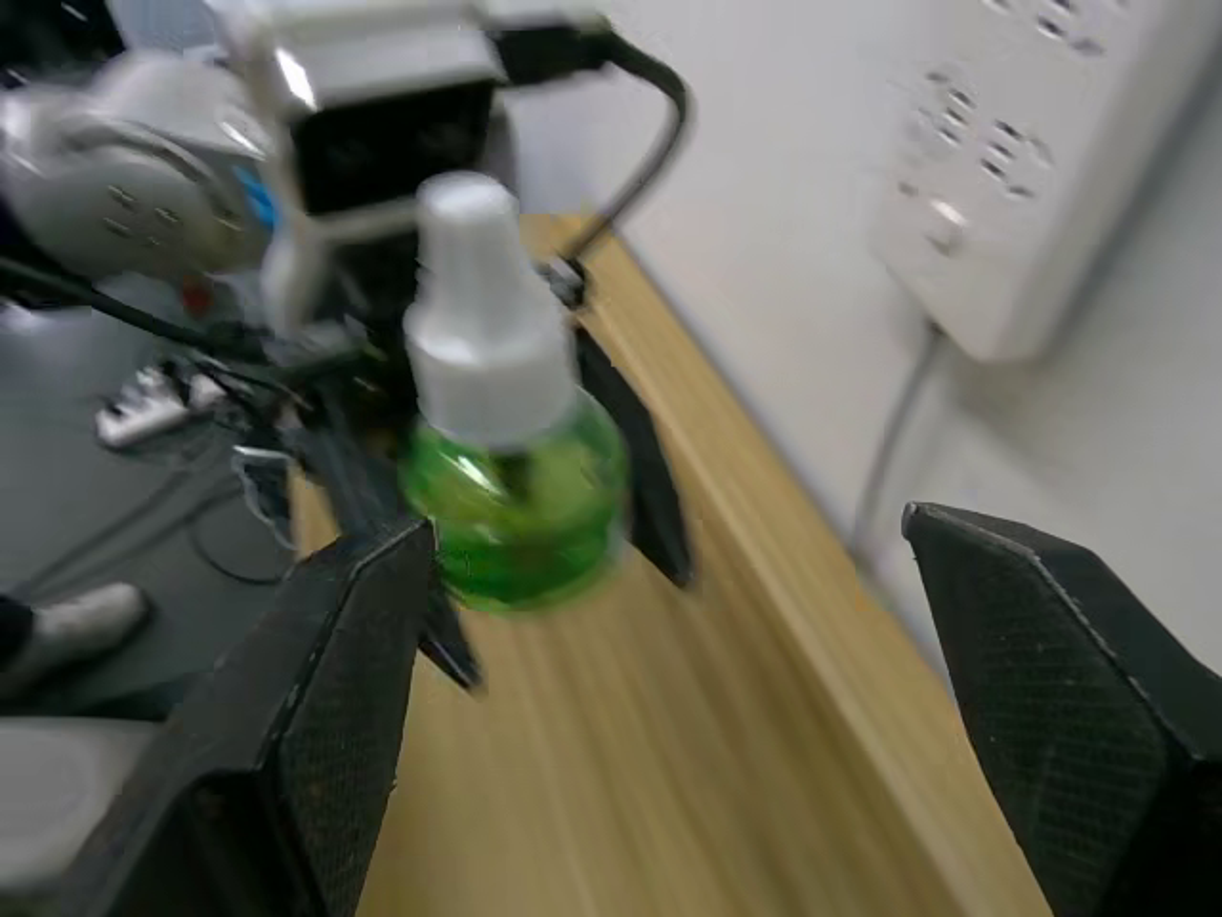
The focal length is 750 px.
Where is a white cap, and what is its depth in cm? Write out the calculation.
Position in the image: (489, 342)
Endpoints: (405, 329), (552, 296)
Apparent size = sqrt((552 - 405)^2 + (329 - 296)^2) = 151 px
Actual size ≈ 2.5 cm
Distance = focal length * actual size / apparent size = 750 * 2.5 / 151 = 12.4 cm
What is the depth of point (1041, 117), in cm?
21.2
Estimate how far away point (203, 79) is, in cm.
22.9
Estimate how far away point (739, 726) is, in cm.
33.9
